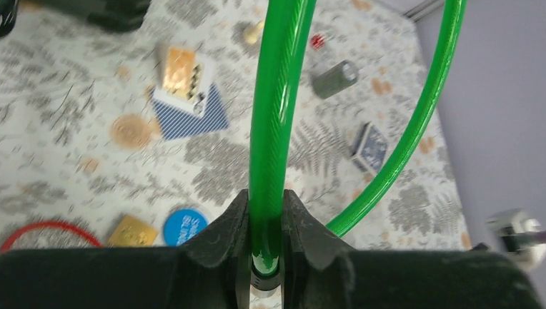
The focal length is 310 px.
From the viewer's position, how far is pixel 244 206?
0.373 ft

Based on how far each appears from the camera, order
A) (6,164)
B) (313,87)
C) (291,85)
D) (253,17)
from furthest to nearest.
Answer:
(313,87)
(253,17)
(6,164)
(291,85)

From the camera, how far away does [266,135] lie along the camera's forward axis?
0.09 m

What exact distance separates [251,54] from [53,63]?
24.6 cm

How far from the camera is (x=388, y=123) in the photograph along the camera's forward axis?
62.8 centimetres

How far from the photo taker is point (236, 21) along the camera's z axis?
1.492ft

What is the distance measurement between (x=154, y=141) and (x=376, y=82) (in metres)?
0.48

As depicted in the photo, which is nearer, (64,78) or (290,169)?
(64,78)

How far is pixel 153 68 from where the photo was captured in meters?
0.36

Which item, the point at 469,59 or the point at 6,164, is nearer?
the point at 6,164

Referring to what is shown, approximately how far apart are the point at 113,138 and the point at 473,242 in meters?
0.79

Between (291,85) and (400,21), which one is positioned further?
(400,21)

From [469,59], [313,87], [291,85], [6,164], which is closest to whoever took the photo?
[291,85]

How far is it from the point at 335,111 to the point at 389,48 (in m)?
0.30

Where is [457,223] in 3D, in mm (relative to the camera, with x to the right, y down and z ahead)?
(423, 159, 695)

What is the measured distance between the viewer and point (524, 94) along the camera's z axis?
652 millimetres

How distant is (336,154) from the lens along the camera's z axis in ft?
1.67

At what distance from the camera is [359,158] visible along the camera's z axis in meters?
0.51

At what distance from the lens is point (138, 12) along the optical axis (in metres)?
0.31

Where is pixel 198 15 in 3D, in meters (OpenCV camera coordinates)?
(-0.101, -0.189, 0.417)

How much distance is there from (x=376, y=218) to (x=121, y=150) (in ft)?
1.35

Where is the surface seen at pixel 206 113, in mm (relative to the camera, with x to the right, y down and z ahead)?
(-83, -51, 383)

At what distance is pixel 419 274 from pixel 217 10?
47.0cm
